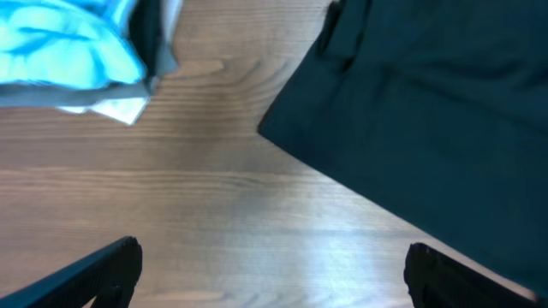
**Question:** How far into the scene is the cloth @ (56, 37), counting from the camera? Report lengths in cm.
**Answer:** Close to 18.3cm.

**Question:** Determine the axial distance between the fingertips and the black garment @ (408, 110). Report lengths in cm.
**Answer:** The black garment @ (408, 110) is 21.3cm ahead.

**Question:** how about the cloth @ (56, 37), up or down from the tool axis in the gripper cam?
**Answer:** It has to go up to point at the cloth @ (56, 37).

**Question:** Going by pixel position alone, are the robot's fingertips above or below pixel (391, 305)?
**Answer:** The robot's fingertips appear above pixel (391, 305) in the image.

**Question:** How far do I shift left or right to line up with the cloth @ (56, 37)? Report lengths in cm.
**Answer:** Roughly 14.5cm left.

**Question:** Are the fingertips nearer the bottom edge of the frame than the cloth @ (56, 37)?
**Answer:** Yes.

